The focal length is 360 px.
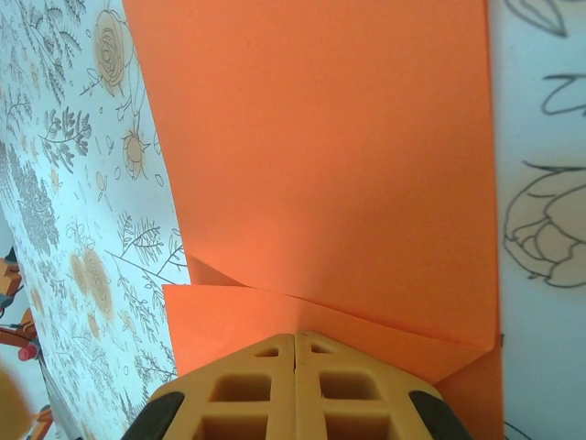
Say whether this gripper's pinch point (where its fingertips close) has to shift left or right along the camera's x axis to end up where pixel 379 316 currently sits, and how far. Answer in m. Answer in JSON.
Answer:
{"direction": "right", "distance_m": 0.017}

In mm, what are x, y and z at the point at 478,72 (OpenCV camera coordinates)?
(26, -21, 51)

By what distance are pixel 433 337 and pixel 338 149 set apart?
3.9cm

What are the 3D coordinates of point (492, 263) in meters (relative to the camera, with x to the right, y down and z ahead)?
(0.031, 0.007, 0.056)

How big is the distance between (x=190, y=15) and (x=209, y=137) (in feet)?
0.104

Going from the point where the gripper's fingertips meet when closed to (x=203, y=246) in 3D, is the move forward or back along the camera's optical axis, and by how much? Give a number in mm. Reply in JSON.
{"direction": "forward", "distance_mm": 23}

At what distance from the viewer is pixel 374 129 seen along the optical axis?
0.211 feet

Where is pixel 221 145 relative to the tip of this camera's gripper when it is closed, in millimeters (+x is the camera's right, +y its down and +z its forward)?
(-20, -54, 4)

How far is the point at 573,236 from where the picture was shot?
1.89 inches

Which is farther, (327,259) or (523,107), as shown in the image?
(327,259)

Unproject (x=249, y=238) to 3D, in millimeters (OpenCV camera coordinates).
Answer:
(-12, 5, 98)

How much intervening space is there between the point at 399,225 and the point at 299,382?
35 millimetres

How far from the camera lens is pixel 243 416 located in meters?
0.059

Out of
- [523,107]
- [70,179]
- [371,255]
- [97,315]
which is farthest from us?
[97,315]

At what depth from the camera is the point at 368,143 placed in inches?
2.59

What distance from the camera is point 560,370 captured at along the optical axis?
0.053 m

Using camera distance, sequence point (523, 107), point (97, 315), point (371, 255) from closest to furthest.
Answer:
point (523, 107), point (371, 255), point (97, 315)

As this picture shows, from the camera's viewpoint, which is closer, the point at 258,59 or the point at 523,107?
the point at 523,107

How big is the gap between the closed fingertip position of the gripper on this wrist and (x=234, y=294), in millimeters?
26

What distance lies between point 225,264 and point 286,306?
0.086ft

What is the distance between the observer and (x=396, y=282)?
0.226 feet

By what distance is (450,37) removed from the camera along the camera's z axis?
0.172 feet

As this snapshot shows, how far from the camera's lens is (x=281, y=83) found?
0.077m

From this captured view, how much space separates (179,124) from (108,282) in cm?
13.7

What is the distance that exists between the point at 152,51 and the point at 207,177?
4.4cm

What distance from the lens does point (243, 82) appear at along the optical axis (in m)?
0.086
